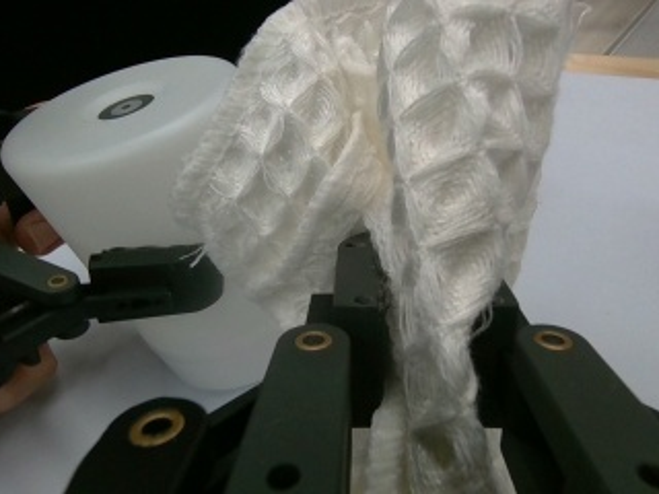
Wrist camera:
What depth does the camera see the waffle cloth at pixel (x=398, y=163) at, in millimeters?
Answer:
78
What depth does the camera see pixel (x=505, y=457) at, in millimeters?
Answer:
74
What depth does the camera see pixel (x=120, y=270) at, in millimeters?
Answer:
145
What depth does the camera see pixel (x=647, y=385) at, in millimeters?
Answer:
159
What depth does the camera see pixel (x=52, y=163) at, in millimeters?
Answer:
143
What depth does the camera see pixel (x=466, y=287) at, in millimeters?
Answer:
74
